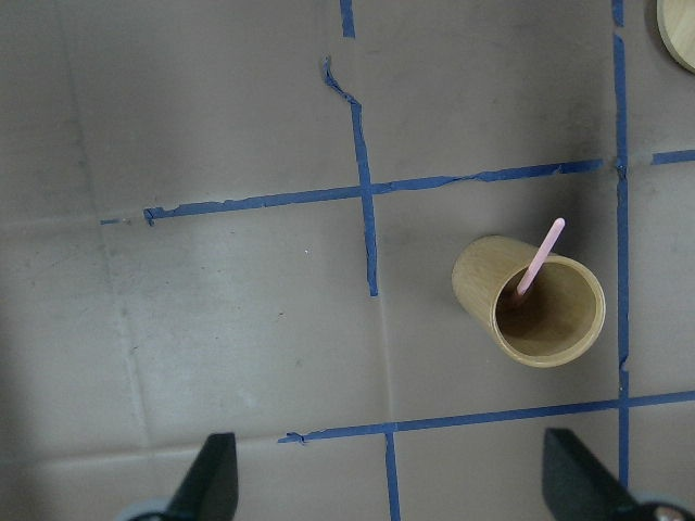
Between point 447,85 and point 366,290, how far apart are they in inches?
7.96

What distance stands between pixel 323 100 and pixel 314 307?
193mm

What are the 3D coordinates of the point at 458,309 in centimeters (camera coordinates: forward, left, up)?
(48.6, -10.1, -5.1)

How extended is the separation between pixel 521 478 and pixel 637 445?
0.123 metres

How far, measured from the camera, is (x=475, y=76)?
448 millimetres

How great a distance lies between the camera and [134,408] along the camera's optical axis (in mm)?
502

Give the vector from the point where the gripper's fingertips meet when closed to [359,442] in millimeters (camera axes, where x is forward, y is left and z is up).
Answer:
(350, 5, -128)

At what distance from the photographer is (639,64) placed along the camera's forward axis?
0.447 metres

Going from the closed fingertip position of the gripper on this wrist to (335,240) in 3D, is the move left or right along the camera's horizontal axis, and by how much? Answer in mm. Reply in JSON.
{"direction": "left", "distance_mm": 29}

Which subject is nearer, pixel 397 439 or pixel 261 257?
pixel 261 257

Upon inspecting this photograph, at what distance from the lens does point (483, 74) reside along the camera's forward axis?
1.469ft

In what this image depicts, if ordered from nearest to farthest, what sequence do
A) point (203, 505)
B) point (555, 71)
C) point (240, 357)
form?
1. point (203, 505)
2. point (555, 71)
3. point (240, 357)

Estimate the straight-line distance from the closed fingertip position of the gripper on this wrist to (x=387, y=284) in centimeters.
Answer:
32.4

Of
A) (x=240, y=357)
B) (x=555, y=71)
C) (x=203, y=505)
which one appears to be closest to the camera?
(x=203, y=505)

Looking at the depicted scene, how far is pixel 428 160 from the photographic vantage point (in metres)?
0.461

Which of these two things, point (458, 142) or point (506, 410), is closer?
point (458, 142)

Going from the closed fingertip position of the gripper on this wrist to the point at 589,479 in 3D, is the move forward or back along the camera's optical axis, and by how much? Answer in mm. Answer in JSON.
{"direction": "back", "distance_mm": 41}

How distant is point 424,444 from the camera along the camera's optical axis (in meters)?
0.511

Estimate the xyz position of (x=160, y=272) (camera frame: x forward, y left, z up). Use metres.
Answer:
(0.477, 0.184, -0.015)

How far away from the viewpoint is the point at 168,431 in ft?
1.662

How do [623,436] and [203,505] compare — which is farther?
[623,436]

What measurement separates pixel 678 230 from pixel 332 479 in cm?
41.8

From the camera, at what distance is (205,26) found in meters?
0.439

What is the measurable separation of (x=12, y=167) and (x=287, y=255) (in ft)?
0.868

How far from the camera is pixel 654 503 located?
0.526m

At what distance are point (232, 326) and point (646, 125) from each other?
0.429 meters

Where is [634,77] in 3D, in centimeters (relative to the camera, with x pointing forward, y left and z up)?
(44.9, -25.2, 16.1)
